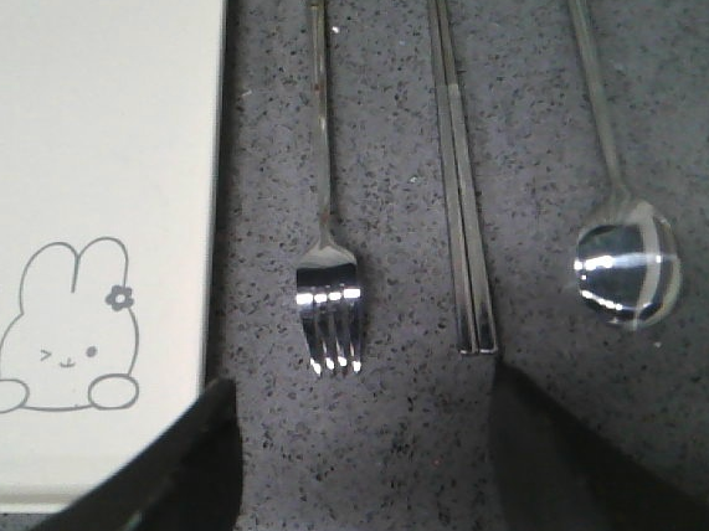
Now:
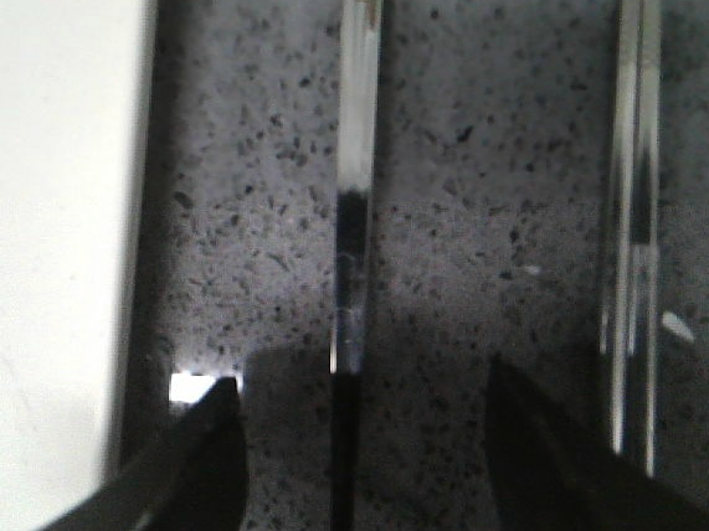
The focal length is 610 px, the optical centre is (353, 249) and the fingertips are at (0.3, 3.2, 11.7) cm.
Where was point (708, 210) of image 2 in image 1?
[482, 70]
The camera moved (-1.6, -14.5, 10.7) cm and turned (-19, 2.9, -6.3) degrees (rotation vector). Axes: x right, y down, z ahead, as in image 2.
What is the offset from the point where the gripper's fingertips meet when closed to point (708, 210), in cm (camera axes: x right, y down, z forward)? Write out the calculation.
Match in image 1: (482, 70)
Lens distortion: small
Corrected for the turn = (482, 70) rotated by (19, -2.9, 6.3) degrees = (503, -162)
Disparity in y = -162 - 210 = -372 px
Pixels from centre = -162 - 249 = -411 px
Depth = (focal length * move down - pixels from centre * move ahead) / disparity = (610 * (-14.5) - (-411) * 10.7) / (-372) = (-8845 - (-4397.7)) / (-372) = -4447.3 / (-372) = 12.0 cm
Right of the camera = (x - centre x) * depth / focal length = (708 - 353) * 12.0 / 610 = 7.0 cm
Down from the camera = (y - centre y) * depth / focal length = (210 - 249) * 12.0 / 610 = -0.8 cm
From the fingertips = (right, down, depth) - fingertips = (7.0, -0.8, 12.0) - (0.3, 3.2, 11.7) = (6.7, -4.0, 0.3) cm
Between the fingers? no
